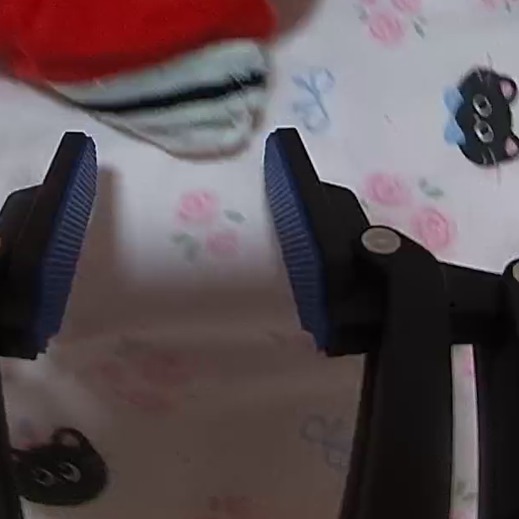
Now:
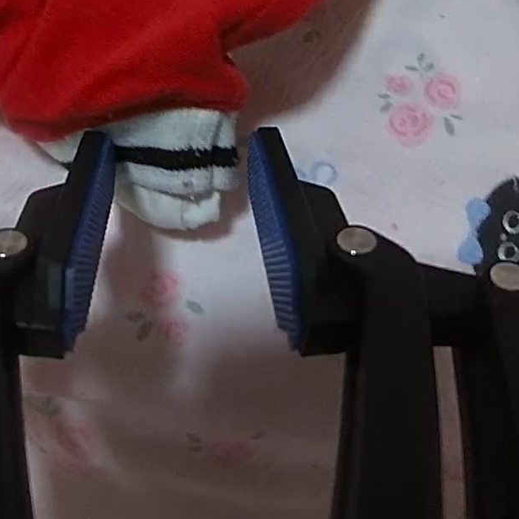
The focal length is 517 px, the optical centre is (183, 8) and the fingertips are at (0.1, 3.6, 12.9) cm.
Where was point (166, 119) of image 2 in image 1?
[208, 52]
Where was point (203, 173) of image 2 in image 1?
[240, 96]
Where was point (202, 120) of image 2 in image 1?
[240, 50]
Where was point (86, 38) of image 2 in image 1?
out of view
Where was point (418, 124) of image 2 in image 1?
[393, 29]
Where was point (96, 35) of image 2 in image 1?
out of view
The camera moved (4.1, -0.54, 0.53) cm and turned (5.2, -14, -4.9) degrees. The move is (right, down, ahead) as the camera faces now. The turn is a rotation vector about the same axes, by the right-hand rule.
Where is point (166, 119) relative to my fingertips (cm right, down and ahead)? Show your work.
In image 1: (208, 52)
Lens distortion: small
Corrected for the turn = (208, 52) rotated by (-5.2, 14, 4.9) degrees = (334, 111)
Shift in x = 334 − 166 = 168 px
Pixels from centre = 334 − 183 = 151 px
Depth = (focal length × move right − pixels from centre × move ahead) ÷ shift = (517 × 4.1 − 151 × 0.53) ÷ 168 = (2119.7 − 80.03) ÷ 168 = 2039.67 ÷ 168 = 12.1 cm
Right of the camera = (x − centre x) × depth ÷ focal length = (166 − 183) × 12.1 ÷ 517 = -0.4 cm
Down from the camera = (y − centre y) × depth ÷ focal length = (119 − 8) × 12.1 ÷ 517 = 2.6 cm
Offset = (right, down, depth) − fingertips = (-0.4, 2.6, 12.1) − (0.1, 3.6, 12.9) = (-0.5, -1.0, -0.8) cm
If I closed now, would that point be between the fingertips? maybe
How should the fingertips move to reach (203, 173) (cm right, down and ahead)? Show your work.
In image 1: (240, 96)
Lens distortion: small
Corrected for the turn = (240, 96) rotated by (-5.2, 14, 4.9) degrees = (366, 163)
Shift in x = 366 − 203 = 163 px
Pixels from centre = 366 − 183 = 183 px
Depth = (focal length × move right − pixels from centre × move ahead) ÷ shift = (517 × 4.1 − 183 × 0.53) ÷ 163 = (2119.7 − 96.99) ÷ 163 = 2022.71 ÷ 163 = 12.4 cm
Right of the camera = (x − centre x) × depth ÷ focal length = (203 − 183) × 12.4 ÷ 517 = 0.5 cm
Down from the camera = (y − centre y) × depth ÷ focal length = (173 − 8) × 12.4 ÷ 517 = 4.0 cm
Offset = (right, down, depth) − fingertips = (0.5, 4.0, 12.4) − (0.1, 3.6, 12.9) = (0.4, 0.4, -0.5) cm
If I closed now, would that point be between the fingertips? yes
